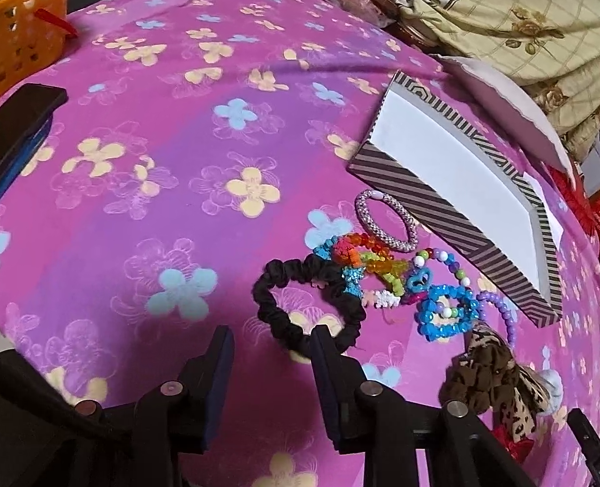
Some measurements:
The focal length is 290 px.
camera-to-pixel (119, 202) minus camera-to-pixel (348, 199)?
I'd say -71 mm.
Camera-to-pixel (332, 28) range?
I'd say 456 mm.
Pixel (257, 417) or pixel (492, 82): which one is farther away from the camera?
Pixel (492, 82) is more distant.
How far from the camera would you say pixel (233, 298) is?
That's 166 mm.
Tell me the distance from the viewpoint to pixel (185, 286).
Around 159 mm.
